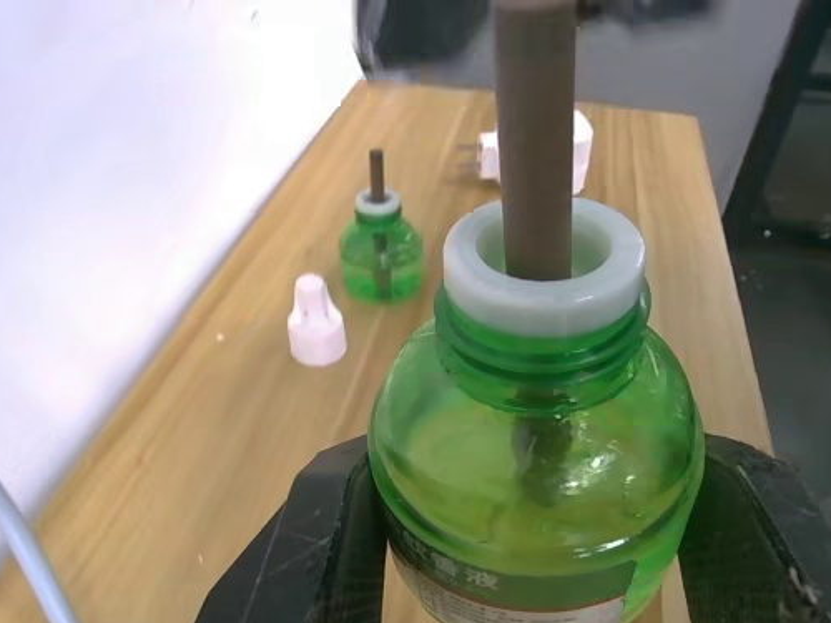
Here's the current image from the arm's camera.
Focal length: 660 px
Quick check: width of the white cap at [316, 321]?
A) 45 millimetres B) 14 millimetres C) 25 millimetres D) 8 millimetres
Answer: C)
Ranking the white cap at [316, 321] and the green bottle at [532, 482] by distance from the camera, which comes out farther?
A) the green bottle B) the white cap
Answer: B)
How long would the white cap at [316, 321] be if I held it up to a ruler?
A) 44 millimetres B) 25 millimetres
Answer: A)
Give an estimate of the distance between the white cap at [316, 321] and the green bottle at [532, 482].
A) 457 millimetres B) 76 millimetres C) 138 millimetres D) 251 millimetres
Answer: D)
